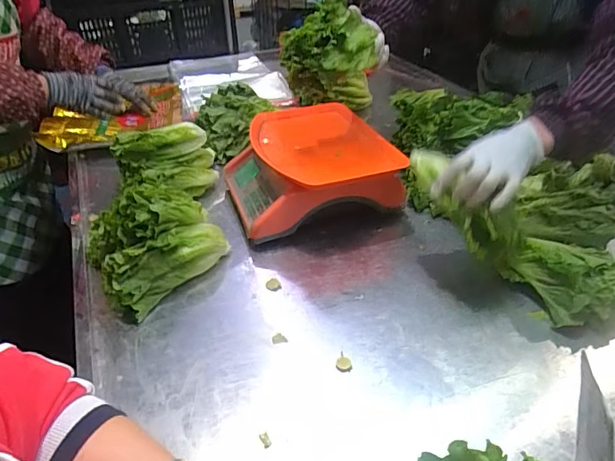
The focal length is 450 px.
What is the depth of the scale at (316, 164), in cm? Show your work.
Endpoints: (231, 199), (406, 156)
Actual size: about 35.1 cm
Apparent size = sqrt((406 - 231)^2 + (199 - 156)^2) = 180 px
Depth = focal length * actual size / apparent size = 450 * 35.1 / 180 = 87.8 cm
